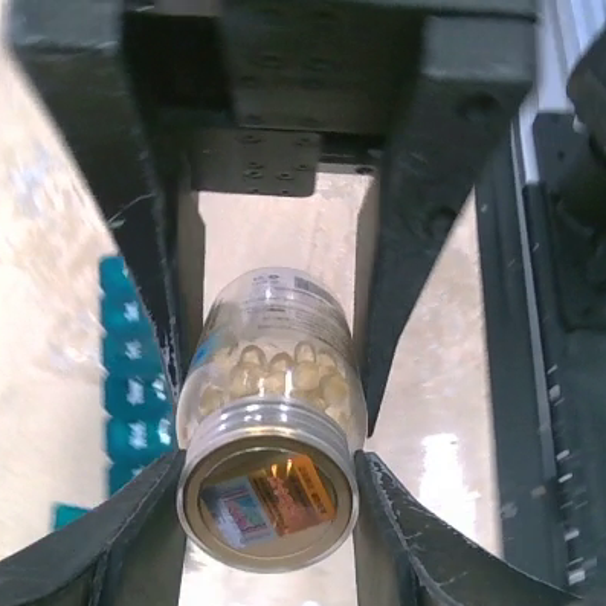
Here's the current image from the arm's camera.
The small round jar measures 48mm across.
